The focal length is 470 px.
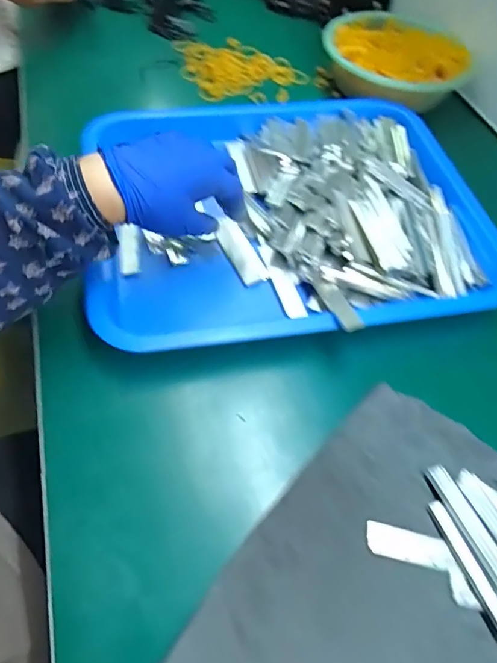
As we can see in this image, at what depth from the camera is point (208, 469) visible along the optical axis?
33.9 cm

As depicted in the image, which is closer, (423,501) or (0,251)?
(0,251)

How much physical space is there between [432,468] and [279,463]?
11.3 cm

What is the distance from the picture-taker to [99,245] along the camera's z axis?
317 millimetres

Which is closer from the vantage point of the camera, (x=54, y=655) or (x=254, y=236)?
(x=54, y=655)

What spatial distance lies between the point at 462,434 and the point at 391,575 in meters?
0.120

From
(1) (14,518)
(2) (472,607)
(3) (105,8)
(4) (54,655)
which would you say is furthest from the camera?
(3) (105,8)

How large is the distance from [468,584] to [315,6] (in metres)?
0.775

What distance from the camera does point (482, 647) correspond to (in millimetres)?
311

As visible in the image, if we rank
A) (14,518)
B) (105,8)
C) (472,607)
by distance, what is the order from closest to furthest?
1. (472,607)
2. (14,518)
3. (105,8)

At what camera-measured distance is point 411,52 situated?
0.573 metres

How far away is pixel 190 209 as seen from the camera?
0.349 meters

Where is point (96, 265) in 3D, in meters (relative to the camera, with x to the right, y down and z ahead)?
(-0.132, -0.058, 0.396)

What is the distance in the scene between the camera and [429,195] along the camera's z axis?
47.5 centimetres

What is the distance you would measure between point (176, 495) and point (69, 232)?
19.3 cm

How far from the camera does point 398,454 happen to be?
36.4 centimetres

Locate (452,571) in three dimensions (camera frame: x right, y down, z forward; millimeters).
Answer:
(132, 155, 328)

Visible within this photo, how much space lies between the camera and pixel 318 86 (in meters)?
0.617

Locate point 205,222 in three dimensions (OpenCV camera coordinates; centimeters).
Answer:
(-3.5, -9.0, 37.6)

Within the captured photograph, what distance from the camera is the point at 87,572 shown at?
306 mm

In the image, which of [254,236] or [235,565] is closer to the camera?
[235,565]

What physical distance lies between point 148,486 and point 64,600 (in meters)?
0.080

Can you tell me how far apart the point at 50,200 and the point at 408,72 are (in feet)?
1.539
